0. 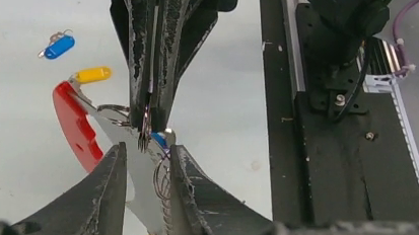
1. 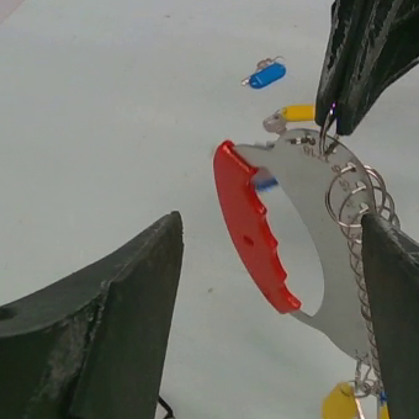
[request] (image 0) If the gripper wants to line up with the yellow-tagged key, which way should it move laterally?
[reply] left
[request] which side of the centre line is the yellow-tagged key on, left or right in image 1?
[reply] right
